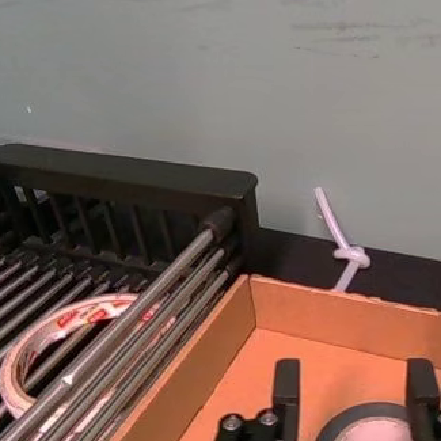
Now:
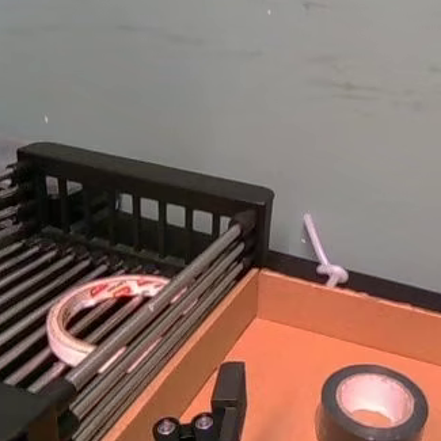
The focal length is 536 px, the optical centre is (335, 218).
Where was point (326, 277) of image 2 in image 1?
[345, 263]
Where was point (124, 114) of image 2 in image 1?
[101, 95]
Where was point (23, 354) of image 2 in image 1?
out of view
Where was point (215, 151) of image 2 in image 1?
[203, 125]
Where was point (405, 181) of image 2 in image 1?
[427, 138]
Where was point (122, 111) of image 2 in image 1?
[99, 92]
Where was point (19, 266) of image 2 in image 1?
out of view
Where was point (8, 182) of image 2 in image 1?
out of view
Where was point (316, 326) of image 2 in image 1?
[326, 336]
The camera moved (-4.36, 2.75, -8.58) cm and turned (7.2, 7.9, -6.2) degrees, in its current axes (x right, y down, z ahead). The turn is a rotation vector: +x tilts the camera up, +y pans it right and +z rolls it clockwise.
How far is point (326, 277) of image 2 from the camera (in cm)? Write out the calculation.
In image 1: (345, 263)
Lens distortion: small
With the camera's turn undone = (345, 263) rotated by (-7.2, -7.9, 6.2) degrees = (262, 329)
Shift in x = 262 − 326 = -64 px
Pixels from centre = 262 − 335 = -73 px
Depth = (focal length × move right − pixels from centre × move ahead) / shift = (536 × (-4.36) − (-73) × (-8.58)) / (-64) = (-2336.96 − 626.34) / (-64) = -2963.3 / (-64) = 46.3 cm
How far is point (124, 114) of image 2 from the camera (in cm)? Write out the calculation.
In image 1: (101, 95)
Lens distortion: small
With the camera's turn undone = (101, 95) rotated by (-7.2, -7.9, 6.2) degrees = (26, 128)
Shift in x = 26 − 124 = -98 px
Pixels from centre = 26 − 335 = -309 px
Depth = (focal length × move right − pixels from centre × move ahead) / shift = (536 × (-4.36) − (-309) × (-8.58)) / (-98) = (-2336.96 − 2651.22) / (-98) = -4988.18 / (-98) = 50.9 cm
